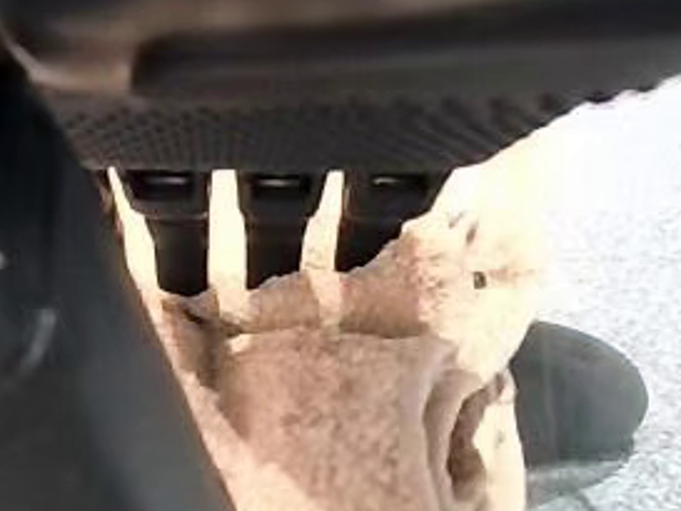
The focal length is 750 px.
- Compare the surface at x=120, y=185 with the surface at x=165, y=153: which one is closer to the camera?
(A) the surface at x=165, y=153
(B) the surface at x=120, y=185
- (A)
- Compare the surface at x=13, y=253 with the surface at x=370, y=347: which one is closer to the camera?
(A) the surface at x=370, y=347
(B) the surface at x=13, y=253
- (B)
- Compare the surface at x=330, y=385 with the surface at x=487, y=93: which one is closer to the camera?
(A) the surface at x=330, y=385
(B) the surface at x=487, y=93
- (B)
